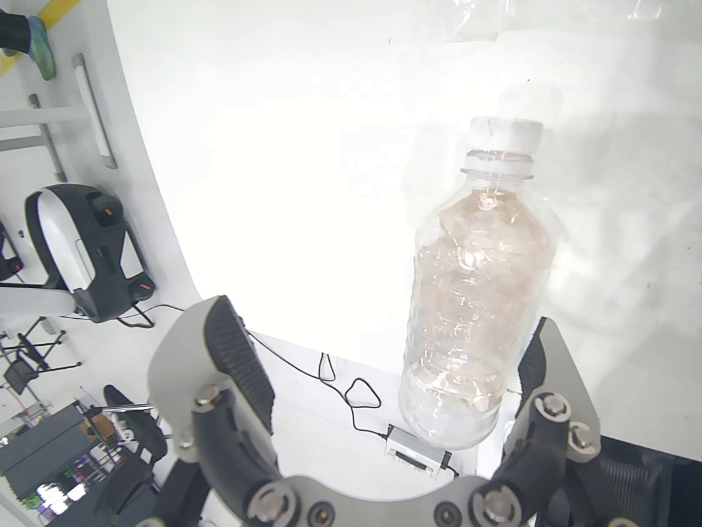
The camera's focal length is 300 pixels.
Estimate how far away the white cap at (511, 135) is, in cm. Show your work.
Physical size ~ 3.5 cm
Endpoints: (469, 131), (540, 138)
Apparent size = sqrt((540 - 469)**2 + (138 - 131)**2) = 71 px
Distance from the camera = focal length * physical size / apparent size = 300 * 3.5 / 71 = 14.8 cm
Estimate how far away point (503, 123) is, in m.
0.146
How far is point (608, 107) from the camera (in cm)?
12.5
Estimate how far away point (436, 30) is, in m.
0.139
